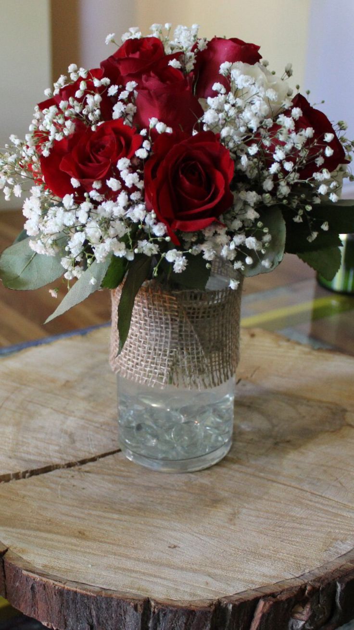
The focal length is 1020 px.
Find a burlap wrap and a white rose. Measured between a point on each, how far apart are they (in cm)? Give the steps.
Burlap wrap: pixel (179, 337), depth ≈ 76.6 cm
White rose: pixel (260, 85), depth ≈ 69.8 cm
Gap across the image ≈ 18.1 cm
Depth gap = 76.6 - 69.8 = 6.8 cm
Total distance = √(gap across the image² + depth gap²) = √(18.1² + 6.8²) = 19.3 cm
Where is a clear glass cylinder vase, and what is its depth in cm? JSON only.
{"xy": [177, 376], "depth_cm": 77.4}
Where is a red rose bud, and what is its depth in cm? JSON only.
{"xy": [188, 181], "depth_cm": 67.3}
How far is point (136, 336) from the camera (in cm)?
78.1
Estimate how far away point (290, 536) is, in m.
0.73
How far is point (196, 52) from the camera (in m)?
0.73
